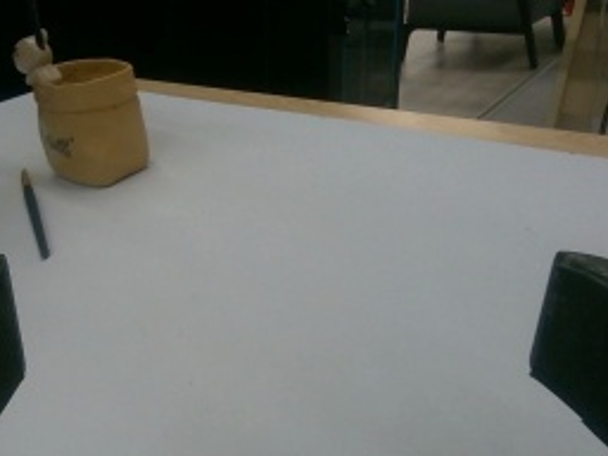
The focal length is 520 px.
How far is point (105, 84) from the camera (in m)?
0.35
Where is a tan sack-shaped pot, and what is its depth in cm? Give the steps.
Position in the image: (91, 122)
Edges: (40, 133), (140, 113)
Apparent size = √((140 - 40)² + (133 - 113)²) = 102 px
Actual size ≈ 7.6 cm
Distance = focal length · actual size / apparent size = 520 · 7.6 / 102 = 38.7 cm
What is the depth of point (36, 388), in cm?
22.4
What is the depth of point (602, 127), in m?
1.29
